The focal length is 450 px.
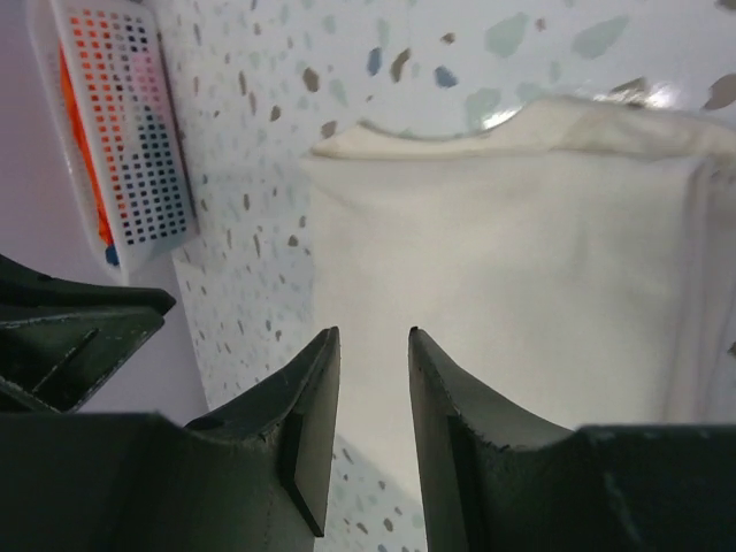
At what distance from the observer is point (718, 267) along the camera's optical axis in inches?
6.28

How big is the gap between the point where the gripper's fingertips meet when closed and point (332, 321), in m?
0.236

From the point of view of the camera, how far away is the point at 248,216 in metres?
0.462

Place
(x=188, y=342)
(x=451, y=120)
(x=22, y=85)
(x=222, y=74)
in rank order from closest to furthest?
(x=451, y=120) → (x=222, y=74) → (x=22, y=85) → (x=188, y=342)

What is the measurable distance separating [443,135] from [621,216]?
0.101m

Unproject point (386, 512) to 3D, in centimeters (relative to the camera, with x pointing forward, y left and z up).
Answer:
(39.9, -0.9, -20.3)

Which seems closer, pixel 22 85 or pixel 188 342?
pixel 22 85

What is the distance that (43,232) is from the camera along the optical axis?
0.652 meters

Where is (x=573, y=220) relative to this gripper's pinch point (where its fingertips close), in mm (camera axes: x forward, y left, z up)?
(47, -87, 45)

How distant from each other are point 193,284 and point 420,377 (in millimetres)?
645

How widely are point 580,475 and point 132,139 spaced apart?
58.5 cm

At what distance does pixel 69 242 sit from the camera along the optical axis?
67.2 cm

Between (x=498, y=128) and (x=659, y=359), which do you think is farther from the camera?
(x=498, y=128)

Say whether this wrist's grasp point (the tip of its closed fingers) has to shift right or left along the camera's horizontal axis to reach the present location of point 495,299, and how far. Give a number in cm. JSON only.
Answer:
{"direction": "right", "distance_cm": 6.4}

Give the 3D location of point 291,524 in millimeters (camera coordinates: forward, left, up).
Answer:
(73, 14, -39)

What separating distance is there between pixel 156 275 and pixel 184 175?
0.250 meters

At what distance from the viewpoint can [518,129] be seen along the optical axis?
20.6 cm

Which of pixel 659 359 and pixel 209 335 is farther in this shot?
pixel 209 335

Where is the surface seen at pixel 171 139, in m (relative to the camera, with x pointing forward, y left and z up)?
(0.547, 0.250, 0.175)

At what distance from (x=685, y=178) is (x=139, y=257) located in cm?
54.0

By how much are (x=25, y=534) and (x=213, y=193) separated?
53.4cm

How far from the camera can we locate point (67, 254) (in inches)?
26.52

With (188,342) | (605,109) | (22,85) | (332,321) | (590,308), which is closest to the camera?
(605,109)

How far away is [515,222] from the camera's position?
0.220 metres

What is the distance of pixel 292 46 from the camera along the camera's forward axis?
1.064 ft

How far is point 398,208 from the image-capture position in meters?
0.282

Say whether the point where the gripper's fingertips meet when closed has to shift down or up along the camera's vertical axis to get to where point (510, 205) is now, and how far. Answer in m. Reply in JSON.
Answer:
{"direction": "up", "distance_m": 0.056}
